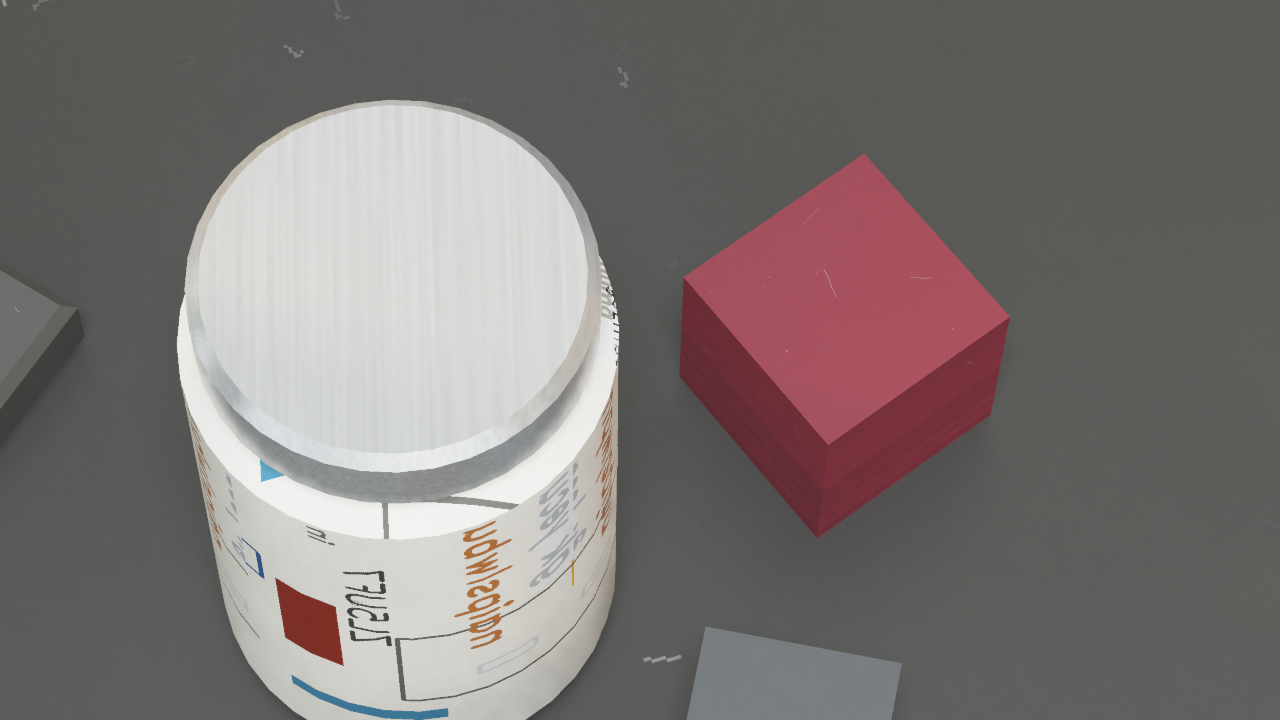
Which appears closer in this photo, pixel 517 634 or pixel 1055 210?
pixel 517 634

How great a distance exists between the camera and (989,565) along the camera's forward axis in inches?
28.96

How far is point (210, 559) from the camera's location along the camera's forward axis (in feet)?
2.411

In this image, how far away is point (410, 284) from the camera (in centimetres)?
63.1

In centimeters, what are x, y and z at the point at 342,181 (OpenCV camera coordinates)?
(-4.3, -2.6, 63.8)

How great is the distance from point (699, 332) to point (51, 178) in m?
0.123

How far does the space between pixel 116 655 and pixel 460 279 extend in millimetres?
129

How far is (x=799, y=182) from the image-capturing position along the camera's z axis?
2.516ft

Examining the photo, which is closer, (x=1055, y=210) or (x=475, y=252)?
(x=475, y=252)

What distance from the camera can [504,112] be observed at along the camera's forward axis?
77.2 centimetres

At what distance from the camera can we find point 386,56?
0.777 meters

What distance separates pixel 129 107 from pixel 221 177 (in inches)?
0.86

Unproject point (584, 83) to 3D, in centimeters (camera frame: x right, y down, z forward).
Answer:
(-1.0, -4.9, 77.5)

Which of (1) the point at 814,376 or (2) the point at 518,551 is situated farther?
(1) the point at 814,376

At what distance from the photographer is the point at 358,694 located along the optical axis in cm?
69.4

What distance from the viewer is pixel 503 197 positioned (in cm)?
63.7

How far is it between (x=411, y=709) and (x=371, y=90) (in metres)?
0.129
